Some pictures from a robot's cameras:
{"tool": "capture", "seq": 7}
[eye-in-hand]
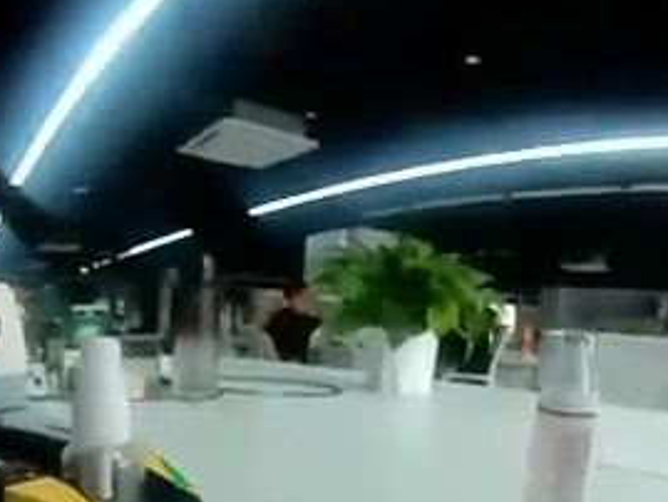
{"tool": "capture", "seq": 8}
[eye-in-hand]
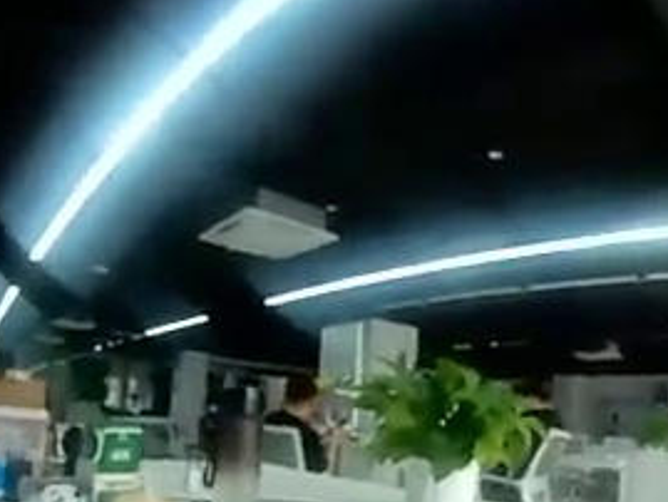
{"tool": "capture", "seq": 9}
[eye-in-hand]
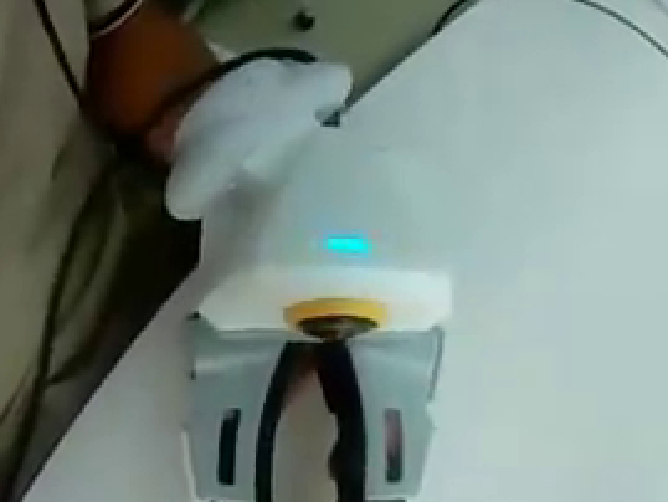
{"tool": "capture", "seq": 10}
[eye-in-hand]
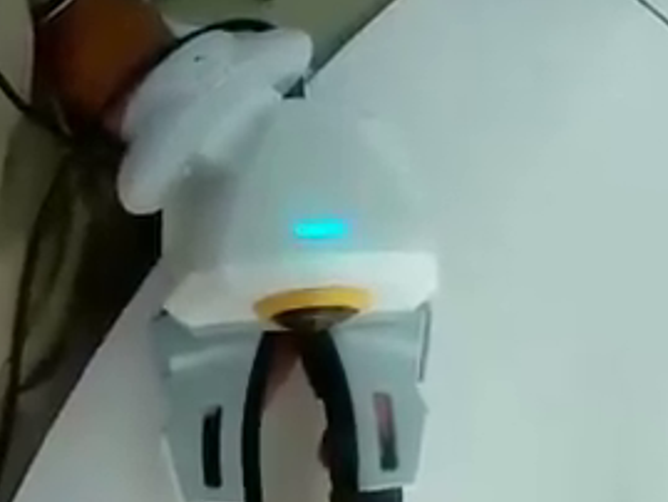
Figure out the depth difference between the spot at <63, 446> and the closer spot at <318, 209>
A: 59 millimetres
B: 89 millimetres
B

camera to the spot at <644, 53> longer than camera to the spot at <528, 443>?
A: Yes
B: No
A

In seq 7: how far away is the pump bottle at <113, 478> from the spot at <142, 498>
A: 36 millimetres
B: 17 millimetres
B

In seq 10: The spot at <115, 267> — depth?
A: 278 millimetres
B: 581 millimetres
A

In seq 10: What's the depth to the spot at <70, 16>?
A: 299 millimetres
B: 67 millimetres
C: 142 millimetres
A

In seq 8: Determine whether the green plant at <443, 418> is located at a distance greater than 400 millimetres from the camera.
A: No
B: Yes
B

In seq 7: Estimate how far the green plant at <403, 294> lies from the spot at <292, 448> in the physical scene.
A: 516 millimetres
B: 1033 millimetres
A

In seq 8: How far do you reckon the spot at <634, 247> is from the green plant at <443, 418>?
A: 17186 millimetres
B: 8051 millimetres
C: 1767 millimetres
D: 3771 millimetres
D

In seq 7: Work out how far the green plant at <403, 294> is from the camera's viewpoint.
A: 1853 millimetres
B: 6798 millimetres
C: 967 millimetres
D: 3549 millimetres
C

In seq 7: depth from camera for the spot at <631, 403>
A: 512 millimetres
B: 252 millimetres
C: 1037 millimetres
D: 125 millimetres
C

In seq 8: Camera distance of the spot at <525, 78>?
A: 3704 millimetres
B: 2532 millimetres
B

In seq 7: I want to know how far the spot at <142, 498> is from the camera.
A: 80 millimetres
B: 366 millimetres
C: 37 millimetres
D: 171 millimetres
D

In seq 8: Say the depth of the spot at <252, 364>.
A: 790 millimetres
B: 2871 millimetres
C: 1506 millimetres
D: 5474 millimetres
D

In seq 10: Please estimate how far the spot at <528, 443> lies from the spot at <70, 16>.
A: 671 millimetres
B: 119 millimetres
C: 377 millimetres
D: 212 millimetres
C

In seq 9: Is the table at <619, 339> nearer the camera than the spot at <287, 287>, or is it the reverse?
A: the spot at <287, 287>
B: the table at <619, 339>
A

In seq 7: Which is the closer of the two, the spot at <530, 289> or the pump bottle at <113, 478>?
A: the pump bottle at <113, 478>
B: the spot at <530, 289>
A

